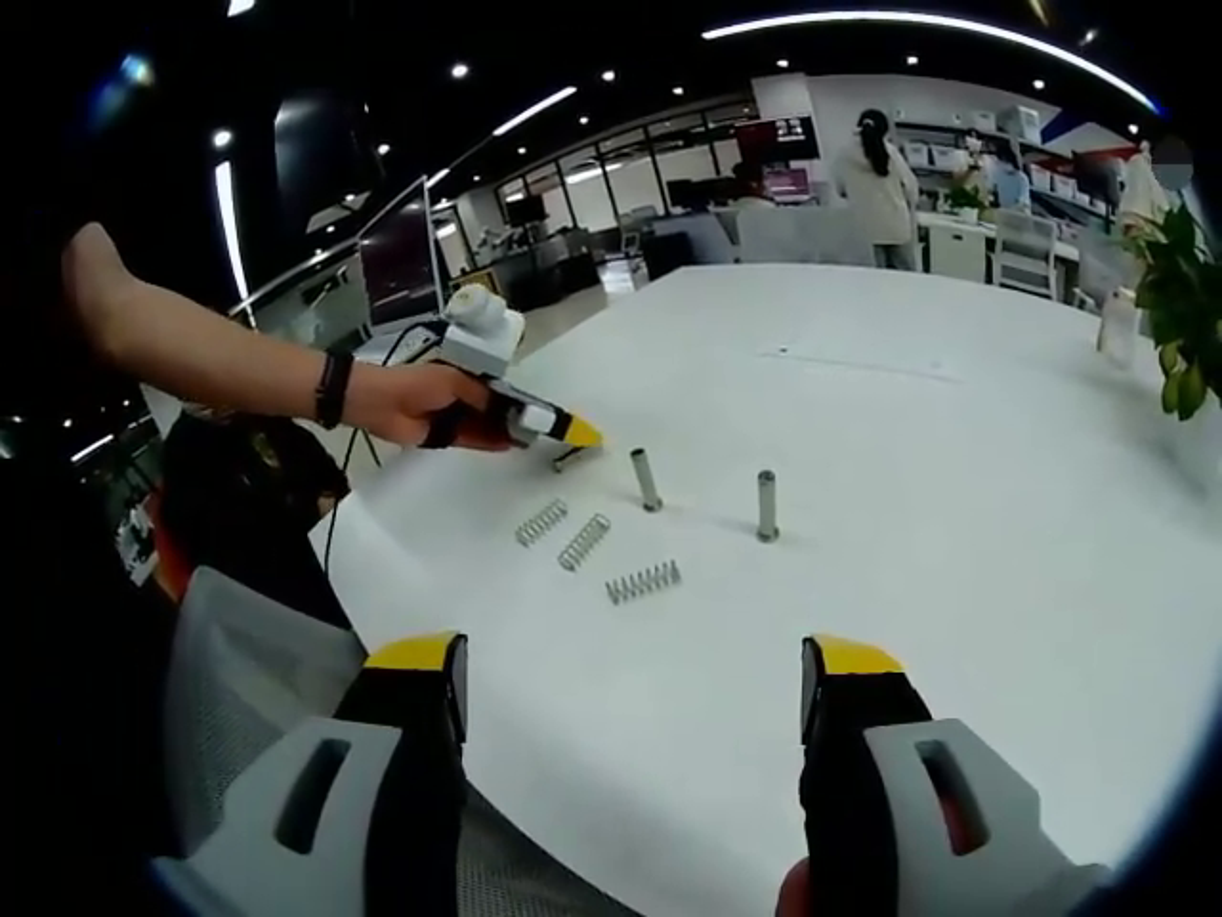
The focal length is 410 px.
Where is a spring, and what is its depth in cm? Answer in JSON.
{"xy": [659, 577], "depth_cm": 28.0}
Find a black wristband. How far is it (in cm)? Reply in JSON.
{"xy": [333, 386], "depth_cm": 25.7}
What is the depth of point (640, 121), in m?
4.171
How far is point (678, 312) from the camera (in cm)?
77.6
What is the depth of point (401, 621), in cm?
30.2
